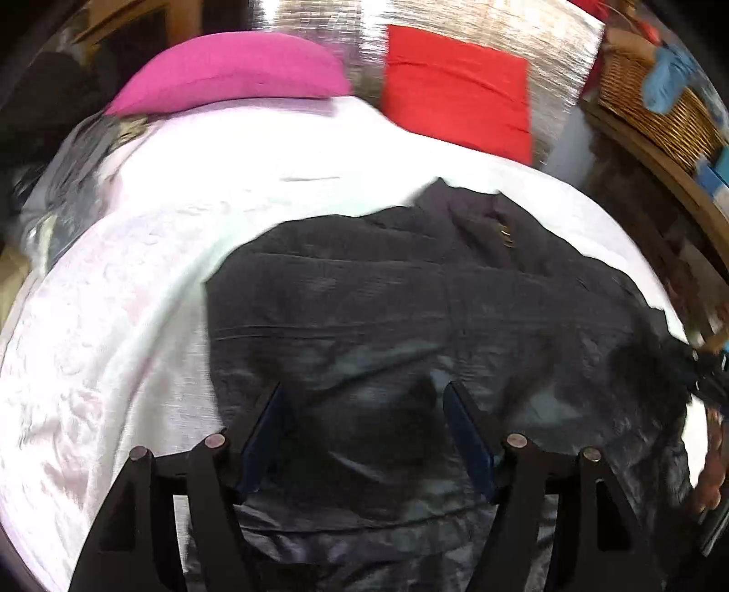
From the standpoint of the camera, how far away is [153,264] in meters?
0.232

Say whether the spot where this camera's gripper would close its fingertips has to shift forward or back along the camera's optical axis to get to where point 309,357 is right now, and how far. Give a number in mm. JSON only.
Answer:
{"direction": "forward", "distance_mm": 28}

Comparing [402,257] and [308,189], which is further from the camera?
[308,189]

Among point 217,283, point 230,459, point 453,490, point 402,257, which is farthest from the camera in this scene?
point 402,257

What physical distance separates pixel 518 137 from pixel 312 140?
52.1 cm

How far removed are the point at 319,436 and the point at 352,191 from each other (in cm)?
29.6

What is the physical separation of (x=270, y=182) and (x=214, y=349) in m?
0.276

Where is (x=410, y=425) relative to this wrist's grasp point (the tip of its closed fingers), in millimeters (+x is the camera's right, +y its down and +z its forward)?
(27, 30, 19)

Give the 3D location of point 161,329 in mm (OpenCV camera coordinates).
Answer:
(-170, 15, 192)

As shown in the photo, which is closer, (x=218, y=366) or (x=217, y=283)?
(x=218, y=366)

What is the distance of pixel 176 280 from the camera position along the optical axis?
0.221 m

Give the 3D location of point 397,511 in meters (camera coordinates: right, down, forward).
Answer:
(0.019, 0.110, 0.125)

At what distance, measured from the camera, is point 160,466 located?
0.196ft

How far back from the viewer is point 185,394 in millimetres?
169

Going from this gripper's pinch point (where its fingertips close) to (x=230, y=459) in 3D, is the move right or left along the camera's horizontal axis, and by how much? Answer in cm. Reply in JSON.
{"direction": "left", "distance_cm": 3.8}

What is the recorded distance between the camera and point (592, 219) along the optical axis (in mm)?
462

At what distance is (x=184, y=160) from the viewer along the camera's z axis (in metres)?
0.319

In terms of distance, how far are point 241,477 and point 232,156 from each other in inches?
16.34

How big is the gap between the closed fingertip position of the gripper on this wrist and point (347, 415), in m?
0.030

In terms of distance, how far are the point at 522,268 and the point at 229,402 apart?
283 mm

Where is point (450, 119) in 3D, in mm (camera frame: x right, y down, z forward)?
(193, -428, 493)

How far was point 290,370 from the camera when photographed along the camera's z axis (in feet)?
0.507

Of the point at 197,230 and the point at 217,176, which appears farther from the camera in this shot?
the point at 217,176

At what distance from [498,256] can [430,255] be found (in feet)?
0.249

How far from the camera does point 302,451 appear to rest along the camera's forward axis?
0.451ft

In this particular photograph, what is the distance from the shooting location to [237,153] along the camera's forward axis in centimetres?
33.1

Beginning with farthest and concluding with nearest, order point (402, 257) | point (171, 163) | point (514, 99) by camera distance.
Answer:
1. point (514, 99)
2. point (171, 163)
3. point (402, 257)
